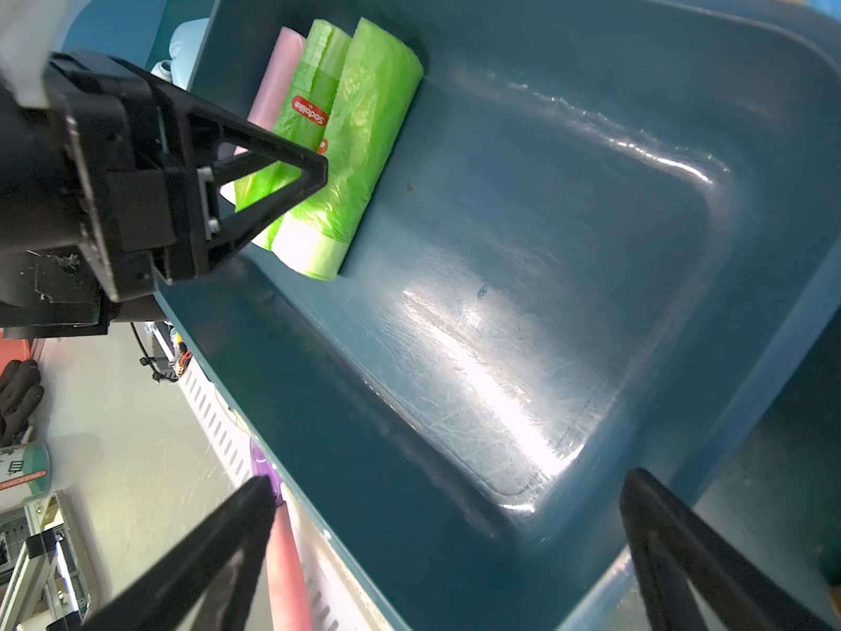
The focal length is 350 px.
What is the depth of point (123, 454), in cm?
42.3
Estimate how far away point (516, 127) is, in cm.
20.8
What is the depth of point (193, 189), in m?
0.136
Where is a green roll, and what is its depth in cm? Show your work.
Position in the image: (381, 73)
Endpoints: (324, 142), (383, 166)
Size in pixels = √((383 − 324)² + (166 − 142)²) = 64 px
True size ≈ 3.9 cm
Depth = focal length × true size ÷ size in pixels = 350 × 3.9 ÷ 64 = 21.3 cm
